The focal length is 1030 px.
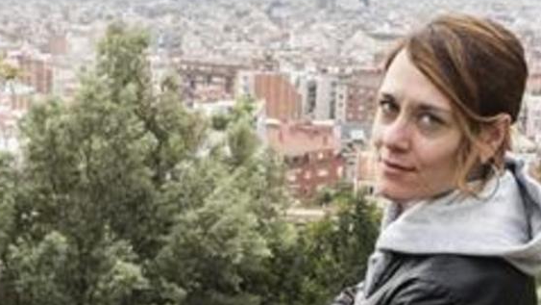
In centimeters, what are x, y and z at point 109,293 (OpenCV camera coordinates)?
(-174, 152, 1101)

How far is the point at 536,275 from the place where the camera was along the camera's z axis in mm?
1367

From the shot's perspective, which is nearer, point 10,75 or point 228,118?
point 10,75

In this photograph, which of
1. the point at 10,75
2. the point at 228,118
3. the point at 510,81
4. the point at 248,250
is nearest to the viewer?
the point at 510,81

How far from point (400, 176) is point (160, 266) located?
424 inches

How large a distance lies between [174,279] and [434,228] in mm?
11041

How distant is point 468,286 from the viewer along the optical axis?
1.27 meters

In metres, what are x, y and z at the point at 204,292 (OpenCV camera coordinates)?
(-0.82, 1.74, 12.70)

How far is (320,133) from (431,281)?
69488 millimetres

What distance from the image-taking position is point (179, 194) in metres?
12.4

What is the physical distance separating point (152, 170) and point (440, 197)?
37.2 feet

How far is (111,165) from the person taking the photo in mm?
11666

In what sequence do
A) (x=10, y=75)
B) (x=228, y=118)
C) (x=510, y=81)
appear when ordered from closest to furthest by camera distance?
1. (x=510, y=81)
2. (x=10, y=75)
3. (x=228, y=118)

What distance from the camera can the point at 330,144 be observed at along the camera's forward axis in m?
70.5

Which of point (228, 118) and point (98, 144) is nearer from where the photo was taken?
point (98, 144)

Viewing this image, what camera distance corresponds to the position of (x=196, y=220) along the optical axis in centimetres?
1186

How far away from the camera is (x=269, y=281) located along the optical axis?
45.3ft

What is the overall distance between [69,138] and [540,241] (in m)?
10.7

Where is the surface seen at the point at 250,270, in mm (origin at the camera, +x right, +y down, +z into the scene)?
(-264, 1548, 13467)

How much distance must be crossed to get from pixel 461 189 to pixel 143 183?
10750 millimetres

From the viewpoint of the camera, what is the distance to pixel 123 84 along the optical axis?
1287 cm

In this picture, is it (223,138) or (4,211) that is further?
(223,138)

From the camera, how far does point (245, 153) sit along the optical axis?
15.1m
